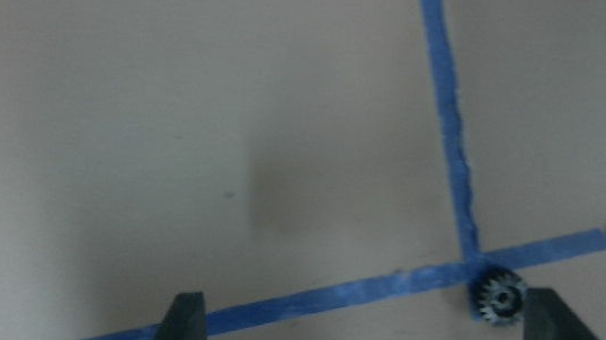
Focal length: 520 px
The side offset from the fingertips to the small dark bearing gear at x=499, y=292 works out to sixty millimetres to the right.
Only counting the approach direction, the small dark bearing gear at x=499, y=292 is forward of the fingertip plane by fifty millimetres.
